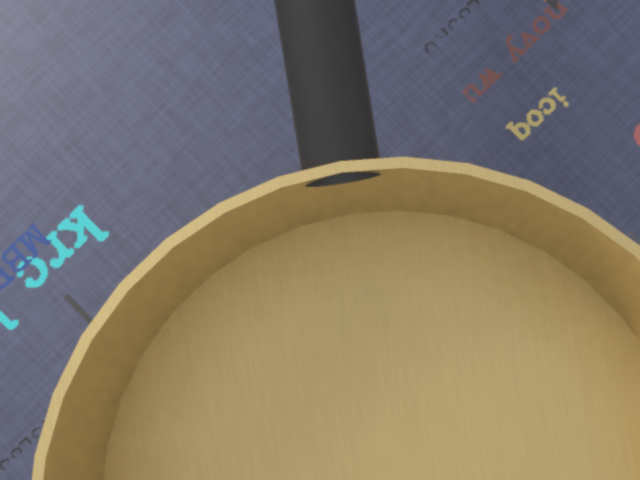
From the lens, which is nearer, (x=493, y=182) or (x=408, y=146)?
(x=493, y=182)

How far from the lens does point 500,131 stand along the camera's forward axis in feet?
2.315

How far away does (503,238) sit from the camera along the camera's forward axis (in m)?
0.699

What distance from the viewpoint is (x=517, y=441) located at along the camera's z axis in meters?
0.695

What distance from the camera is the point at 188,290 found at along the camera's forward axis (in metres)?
0.687

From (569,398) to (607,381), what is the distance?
0.044 ft

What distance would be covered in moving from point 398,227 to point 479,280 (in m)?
0.031

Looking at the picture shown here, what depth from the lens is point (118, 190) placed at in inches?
27.85

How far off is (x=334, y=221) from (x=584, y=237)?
110 millimetres

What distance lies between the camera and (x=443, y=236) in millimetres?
700

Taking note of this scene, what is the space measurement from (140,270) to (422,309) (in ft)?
0.447

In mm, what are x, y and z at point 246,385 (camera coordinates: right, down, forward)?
(-24, 47, 698)

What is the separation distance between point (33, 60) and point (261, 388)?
13.1cm

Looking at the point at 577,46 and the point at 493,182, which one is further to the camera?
the point at 577,46

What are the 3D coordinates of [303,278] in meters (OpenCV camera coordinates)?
(-0.005, 0.012, 0.700)

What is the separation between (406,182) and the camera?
24.52 inches

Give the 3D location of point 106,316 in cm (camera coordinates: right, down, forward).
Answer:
(-5.8, 2.1, 59.0)

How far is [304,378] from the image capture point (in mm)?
698

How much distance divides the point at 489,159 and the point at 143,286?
0.489 feet

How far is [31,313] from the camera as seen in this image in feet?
2.315
